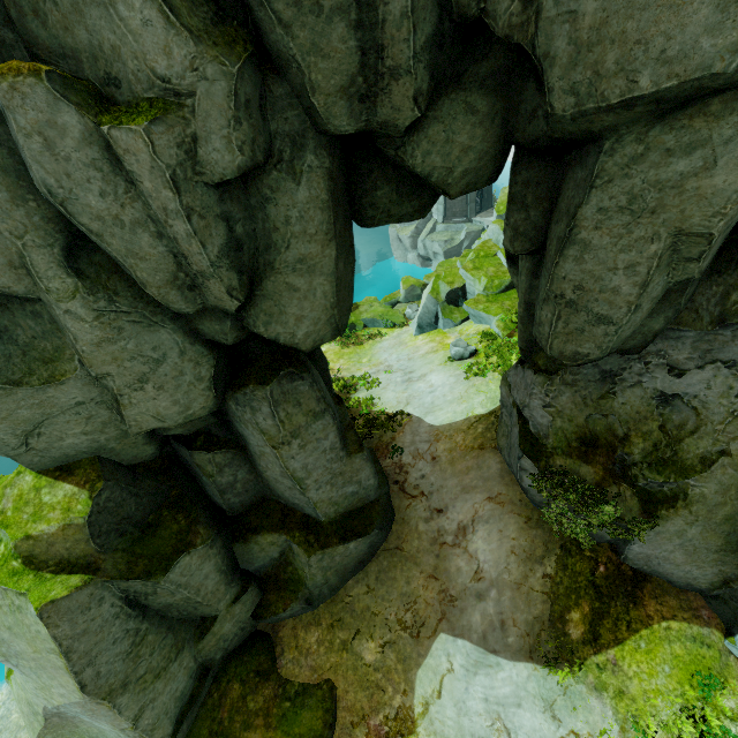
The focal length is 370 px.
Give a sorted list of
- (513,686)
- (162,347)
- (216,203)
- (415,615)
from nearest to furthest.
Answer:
(216,203)
(162,347)
(513,686)
(415,615)

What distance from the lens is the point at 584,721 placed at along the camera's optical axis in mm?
8234

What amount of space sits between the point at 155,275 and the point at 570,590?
11099 millimetres

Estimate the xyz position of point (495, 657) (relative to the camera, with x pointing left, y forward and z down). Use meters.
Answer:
(-3.20, 9.34, 7.31)

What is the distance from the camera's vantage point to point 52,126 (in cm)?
419

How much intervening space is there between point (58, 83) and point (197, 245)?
2.05 metres

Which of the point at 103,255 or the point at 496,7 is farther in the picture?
the point at 103,255

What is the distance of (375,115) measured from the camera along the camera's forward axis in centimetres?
489

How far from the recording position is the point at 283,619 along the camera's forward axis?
10.6 metres

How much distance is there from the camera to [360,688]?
9266 mm

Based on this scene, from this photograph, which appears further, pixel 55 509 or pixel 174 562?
pixel 174 562

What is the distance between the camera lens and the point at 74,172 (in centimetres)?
456

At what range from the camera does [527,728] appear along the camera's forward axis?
8391mm

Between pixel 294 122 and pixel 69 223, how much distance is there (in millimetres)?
3484

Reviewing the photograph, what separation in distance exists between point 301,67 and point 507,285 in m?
17.2

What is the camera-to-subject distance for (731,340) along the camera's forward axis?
6.33 metres

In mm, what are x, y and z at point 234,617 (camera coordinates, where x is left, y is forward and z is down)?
(3655, 10039, 6761)

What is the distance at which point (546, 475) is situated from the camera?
8391 mm

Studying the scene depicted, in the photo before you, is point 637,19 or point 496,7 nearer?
point 637,19

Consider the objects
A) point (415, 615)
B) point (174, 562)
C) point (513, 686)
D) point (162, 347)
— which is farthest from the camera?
point (415, 615)

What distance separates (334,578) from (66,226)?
10362mm

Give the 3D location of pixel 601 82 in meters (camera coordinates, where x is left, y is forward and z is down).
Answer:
(-2.48, 3.94, -3.06)

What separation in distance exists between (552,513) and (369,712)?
6531 millimetres
